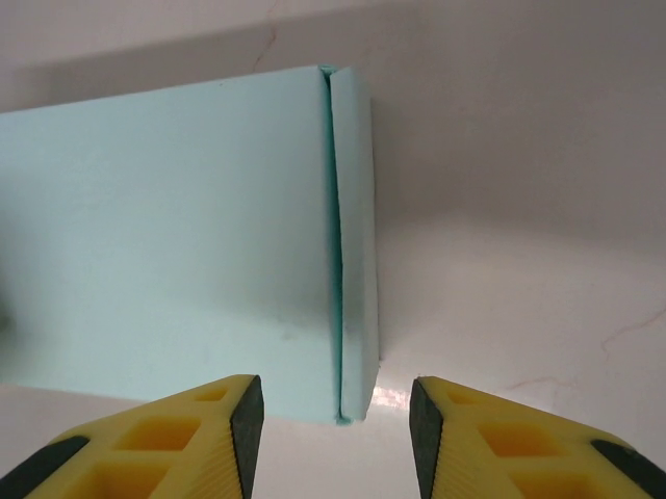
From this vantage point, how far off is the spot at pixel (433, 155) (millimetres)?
about 141mm
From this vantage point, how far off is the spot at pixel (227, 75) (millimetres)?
about 158mm
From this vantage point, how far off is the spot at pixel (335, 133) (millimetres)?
about 112mm
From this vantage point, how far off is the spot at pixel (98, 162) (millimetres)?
about 134mm
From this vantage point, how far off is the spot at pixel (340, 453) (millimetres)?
about 169mm
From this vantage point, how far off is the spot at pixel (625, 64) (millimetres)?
about 121mm
